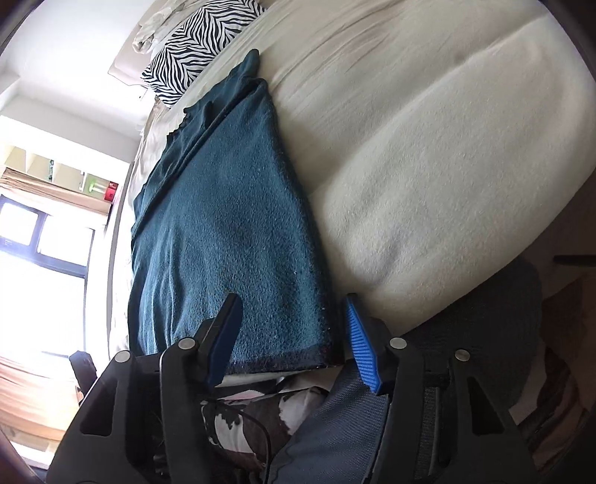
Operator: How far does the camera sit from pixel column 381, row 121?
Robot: 0.151 m
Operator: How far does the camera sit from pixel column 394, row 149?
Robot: 0.142 m
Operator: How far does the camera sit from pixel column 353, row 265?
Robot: 0.141 m
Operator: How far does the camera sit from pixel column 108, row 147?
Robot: 1.569 m
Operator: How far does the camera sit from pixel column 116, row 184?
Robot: 1.918 m
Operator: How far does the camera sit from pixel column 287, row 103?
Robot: 0.221 m
